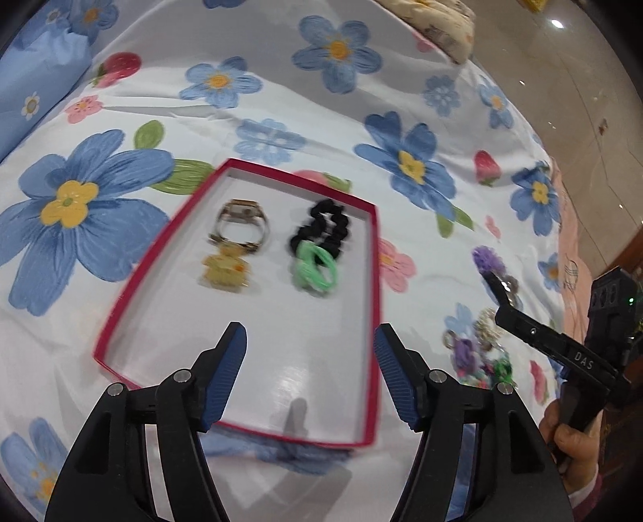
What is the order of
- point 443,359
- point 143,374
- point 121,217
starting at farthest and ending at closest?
1. point 443,359
2. point 121,217
3. point 143,374

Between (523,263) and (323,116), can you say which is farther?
(523,263)

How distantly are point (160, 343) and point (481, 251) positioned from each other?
0.521 metres

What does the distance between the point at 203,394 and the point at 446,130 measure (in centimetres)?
66.5

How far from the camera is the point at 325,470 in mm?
134

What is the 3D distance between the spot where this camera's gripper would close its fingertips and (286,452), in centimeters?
10.3

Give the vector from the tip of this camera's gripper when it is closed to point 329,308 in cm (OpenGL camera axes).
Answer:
(1.9, -0.8, -10.5)

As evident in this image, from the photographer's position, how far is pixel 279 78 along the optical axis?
365 millimetres

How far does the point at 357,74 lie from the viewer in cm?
37.4

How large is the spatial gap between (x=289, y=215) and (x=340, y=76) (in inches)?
12.49

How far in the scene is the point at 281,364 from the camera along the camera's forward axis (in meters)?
0.189

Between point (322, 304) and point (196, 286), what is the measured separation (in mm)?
119

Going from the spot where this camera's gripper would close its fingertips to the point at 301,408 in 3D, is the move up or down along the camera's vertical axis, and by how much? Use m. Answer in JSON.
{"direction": "down", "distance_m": 0.078}

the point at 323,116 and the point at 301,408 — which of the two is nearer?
the point at 301,408

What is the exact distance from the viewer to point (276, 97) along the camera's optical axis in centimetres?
37.3

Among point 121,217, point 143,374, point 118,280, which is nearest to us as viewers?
point 143,374

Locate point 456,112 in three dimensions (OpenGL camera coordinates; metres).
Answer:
(0.360, 0.374, -0.447)

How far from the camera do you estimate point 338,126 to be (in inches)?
16.71

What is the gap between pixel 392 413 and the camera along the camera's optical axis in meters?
0.184

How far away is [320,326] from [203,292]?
0.108 meters

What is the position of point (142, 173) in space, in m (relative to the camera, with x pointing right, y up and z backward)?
(-0.205, 0.111, -0.237)

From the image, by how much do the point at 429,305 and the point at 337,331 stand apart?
0.459ft

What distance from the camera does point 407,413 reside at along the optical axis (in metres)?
0.068

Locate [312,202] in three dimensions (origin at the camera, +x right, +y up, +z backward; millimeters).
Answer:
(3, 81, -323)

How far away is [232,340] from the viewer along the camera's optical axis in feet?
0.323

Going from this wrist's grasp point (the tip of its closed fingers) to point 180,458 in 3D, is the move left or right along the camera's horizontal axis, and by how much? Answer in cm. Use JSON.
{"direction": "left", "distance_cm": 3.1}

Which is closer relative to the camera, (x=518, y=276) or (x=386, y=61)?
(x=386, y=61)
